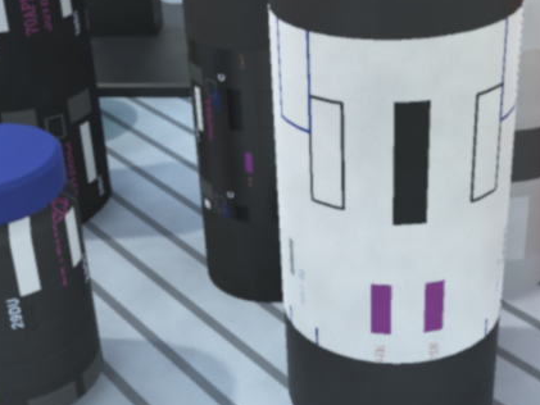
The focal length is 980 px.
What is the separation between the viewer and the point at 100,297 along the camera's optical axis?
43.2cm

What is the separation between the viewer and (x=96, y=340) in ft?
1.216

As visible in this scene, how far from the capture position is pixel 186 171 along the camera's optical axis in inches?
21.11

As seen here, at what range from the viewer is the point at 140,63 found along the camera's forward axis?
2.158 ft

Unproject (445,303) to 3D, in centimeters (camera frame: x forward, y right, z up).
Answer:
(31.2, 5.5, -3.2)

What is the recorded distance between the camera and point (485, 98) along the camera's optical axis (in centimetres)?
28.4

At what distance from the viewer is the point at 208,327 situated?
409mm

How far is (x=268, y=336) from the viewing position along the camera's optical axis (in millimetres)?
402

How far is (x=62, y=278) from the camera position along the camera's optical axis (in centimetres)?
33.9

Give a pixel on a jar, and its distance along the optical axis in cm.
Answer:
[21, 33], 42.6 cm
